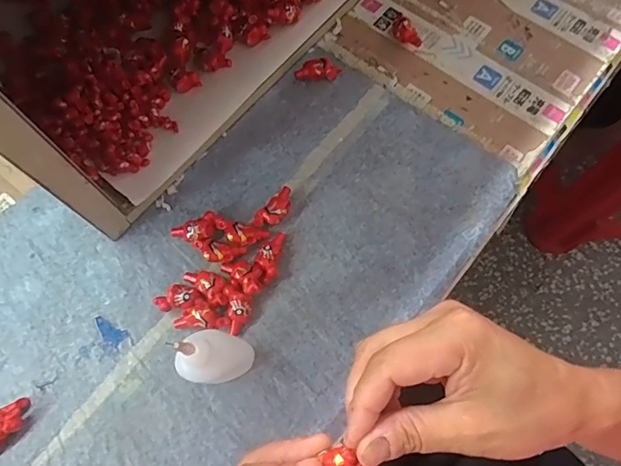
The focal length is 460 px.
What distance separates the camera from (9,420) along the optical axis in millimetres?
293

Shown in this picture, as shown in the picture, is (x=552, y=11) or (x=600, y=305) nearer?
(x=552, y=11)

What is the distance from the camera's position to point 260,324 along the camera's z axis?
325mm

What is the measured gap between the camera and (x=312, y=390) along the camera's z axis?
0.308 m

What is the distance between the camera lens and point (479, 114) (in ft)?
1.251

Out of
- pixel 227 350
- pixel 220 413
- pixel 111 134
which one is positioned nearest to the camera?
pixel 227 350

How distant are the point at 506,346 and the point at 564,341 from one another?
936mm

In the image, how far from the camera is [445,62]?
15.76 inches

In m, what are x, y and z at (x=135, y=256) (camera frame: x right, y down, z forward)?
(-0.132, 0.017, 0.343)

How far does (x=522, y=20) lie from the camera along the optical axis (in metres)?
0.412

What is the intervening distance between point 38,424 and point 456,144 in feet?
1.198

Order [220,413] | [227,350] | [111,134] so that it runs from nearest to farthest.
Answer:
[227,350], [220,413], [111,134]

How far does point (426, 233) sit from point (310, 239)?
0.288 ft

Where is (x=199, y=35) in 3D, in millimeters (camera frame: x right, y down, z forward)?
(-95, -168, 388)

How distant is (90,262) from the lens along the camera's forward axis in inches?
13.45

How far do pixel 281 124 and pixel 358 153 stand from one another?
7.0 centimetres

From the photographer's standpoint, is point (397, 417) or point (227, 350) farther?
point (227, 350)

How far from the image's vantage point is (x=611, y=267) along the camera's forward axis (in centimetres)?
105.9

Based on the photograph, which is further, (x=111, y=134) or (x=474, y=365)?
(x=111, y=134)

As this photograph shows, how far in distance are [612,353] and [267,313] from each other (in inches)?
38.58

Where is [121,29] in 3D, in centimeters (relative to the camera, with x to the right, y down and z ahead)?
(-16.2, -17.4, 39.0)

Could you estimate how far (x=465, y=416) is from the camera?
8.40 inches

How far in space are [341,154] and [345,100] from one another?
5.3 centimetres
